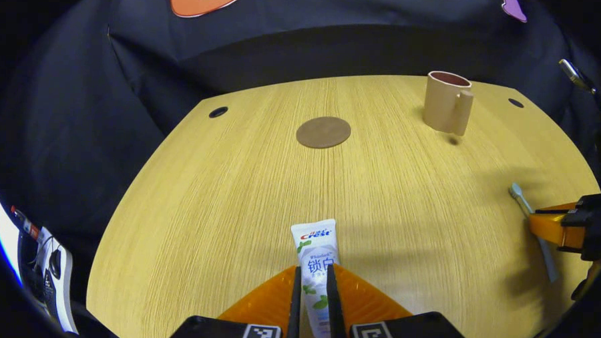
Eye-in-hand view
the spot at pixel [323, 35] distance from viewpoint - 47cm.
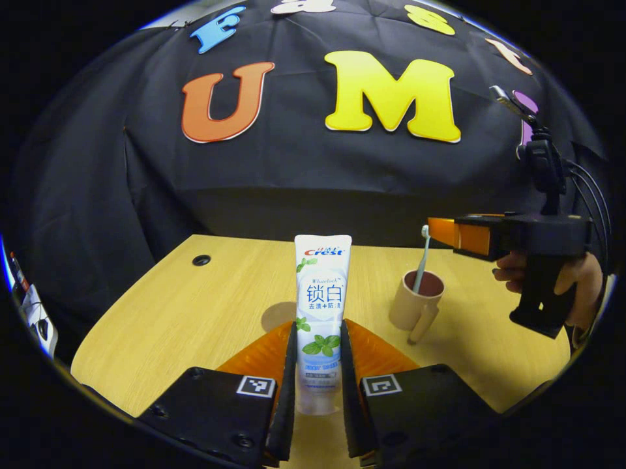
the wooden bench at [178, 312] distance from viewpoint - 32cm.
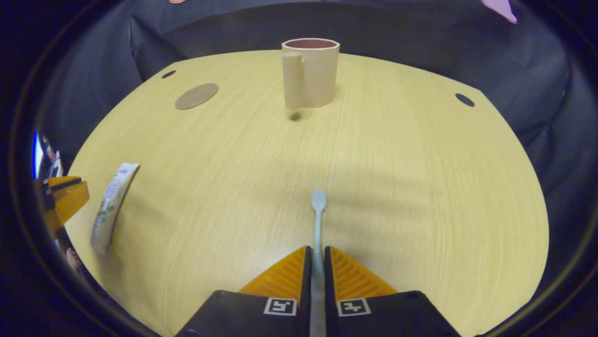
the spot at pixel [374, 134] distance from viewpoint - 25cm.
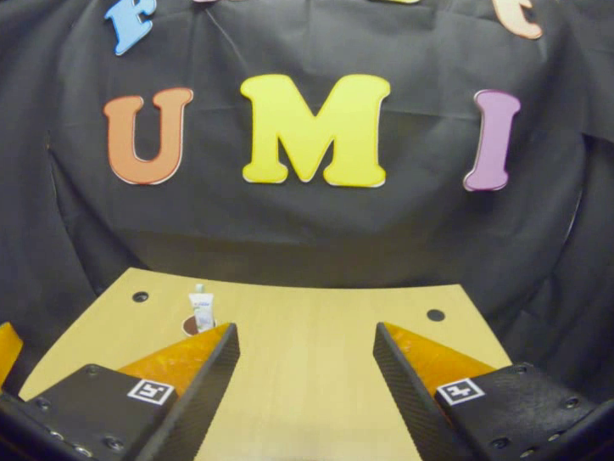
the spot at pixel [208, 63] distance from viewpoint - 56cm.
